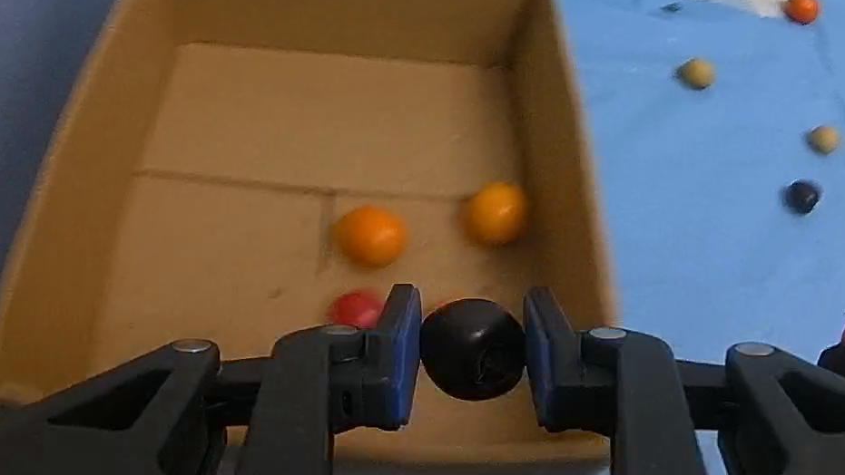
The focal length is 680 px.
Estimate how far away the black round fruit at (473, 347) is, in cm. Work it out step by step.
Actual size ≈ 2.1 cm
Opposite edges: (473, 298), (473, 402)
Apparent size = 402 - 298 = 104 px
Distance = focal length · actual size / apparent size = 680 · 2.1 / 104 = 13.7 cm
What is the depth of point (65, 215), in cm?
30.8
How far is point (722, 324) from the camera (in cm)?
43.6
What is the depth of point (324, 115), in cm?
47.6
